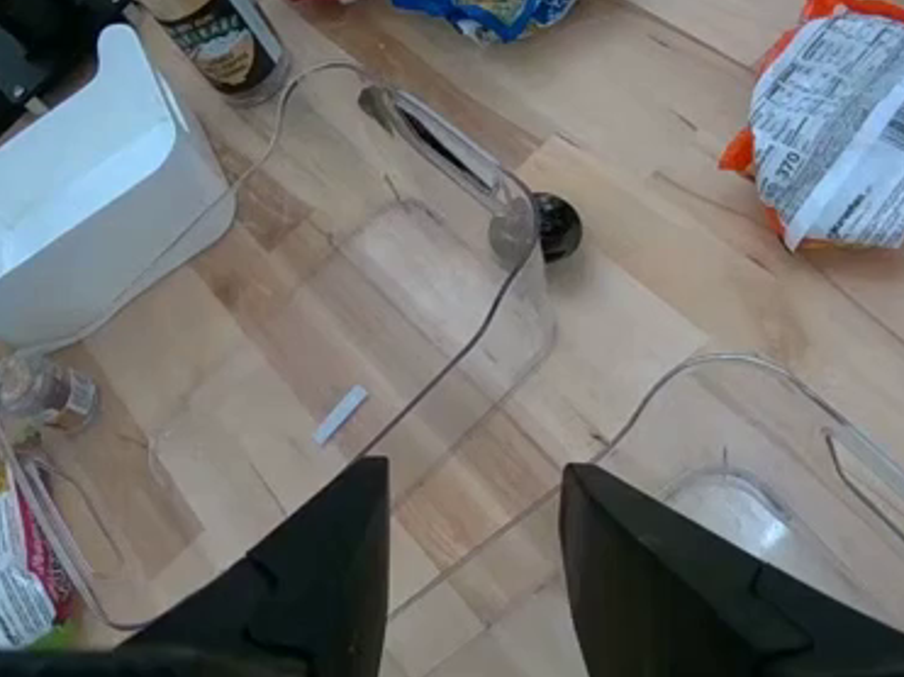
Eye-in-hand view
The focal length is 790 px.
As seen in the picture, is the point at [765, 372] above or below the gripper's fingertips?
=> above
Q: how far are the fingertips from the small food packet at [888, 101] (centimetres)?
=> 35.4
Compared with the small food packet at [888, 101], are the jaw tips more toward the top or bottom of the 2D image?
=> bottom
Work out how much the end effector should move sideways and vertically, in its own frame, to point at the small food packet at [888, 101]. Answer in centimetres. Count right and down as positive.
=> [20.9, -4.1]
